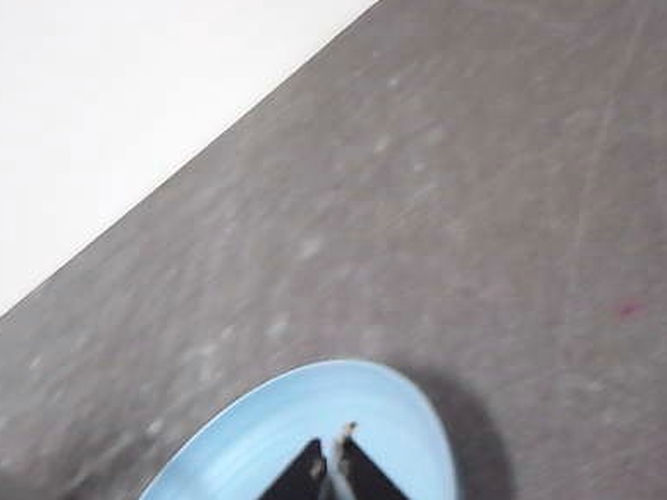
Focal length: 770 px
real distance pixel (368,64) to the blue plate at (269,459): 37.9 centimeters
3D distance between pixel (578,47) and pixel (57,150): 58.9 centimeters
pixel (219,476) distance from viewpoint: 35.9 centimeters
camera proximity pixel (368,64) vs the blue plate at (269,459): the blue plate at (269,459)
measured depth of pixel (57,150): 83.3 centimeters
pixel (47,284) depth value: 89.4 centimeters
pixel (67,225) depth estimate: 88.3 centimeters
pixel (545,274) camera range: 31.6 centimeters
